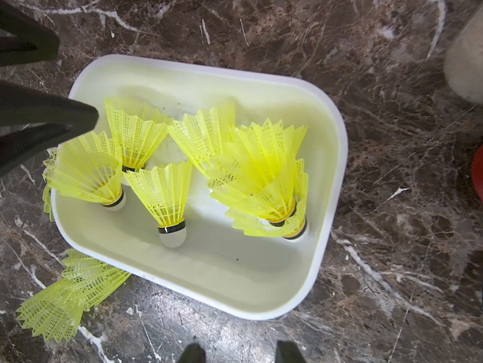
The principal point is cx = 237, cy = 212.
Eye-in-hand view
Please determine the vector pointing from the gripper's fingertips to the shuttlecock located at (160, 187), with components in cm along the camera axes (x forward, y left, z up). 12.5, 7.0, 7.0
